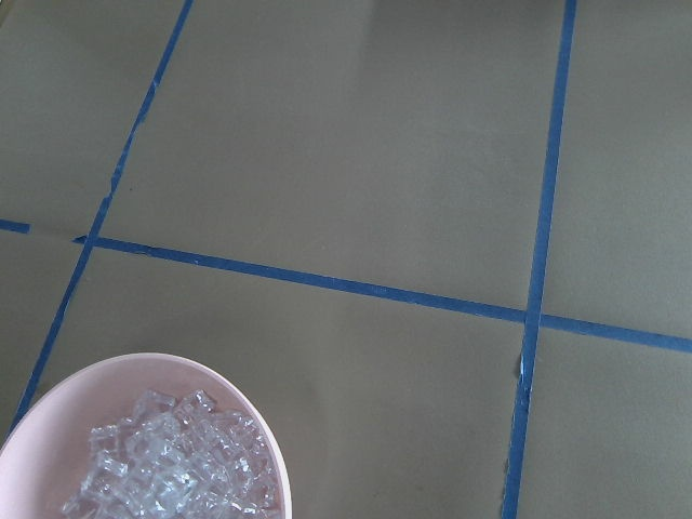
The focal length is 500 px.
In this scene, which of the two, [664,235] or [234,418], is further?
[664,235]

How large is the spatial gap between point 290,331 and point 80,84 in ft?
1.224

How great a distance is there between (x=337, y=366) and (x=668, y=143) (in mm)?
332

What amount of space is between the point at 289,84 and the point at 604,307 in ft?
1.153

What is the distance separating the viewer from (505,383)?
37.7 cm

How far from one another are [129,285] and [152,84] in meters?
0.222

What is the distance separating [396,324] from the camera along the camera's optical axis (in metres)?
0.404

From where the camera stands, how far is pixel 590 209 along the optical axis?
0.409 m

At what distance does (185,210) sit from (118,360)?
17.9cm

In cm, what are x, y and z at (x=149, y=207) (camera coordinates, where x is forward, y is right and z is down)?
(47.9, -18.9, -4.9)

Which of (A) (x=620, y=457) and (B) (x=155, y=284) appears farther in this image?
(B) (x=155, y=284)

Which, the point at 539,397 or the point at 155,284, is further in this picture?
the point at 155,284

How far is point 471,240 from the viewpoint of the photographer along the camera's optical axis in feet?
1.367

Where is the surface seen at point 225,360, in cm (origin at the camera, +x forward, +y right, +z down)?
(41.7, -10.2, 8.6)

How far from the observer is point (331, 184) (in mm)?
456

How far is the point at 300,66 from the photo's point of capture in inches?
19.91

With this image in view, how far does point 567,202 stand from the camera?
41.4cm

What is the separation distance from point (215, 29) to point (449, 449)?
0.476 m

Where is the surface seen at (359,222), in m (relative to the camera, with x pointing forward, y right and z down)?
(0.439, 0.011, -0.031)

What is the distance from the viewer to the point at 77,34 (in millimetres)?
573

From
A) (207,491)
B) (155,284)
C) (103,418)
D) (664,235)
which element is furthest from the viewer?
(155,284)

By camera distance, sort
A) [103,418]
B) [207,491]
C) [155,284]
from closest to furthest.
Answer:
[207,491] → [103,418] → [155,284]

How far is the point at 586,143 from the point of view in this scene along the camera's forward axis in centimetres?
42.9
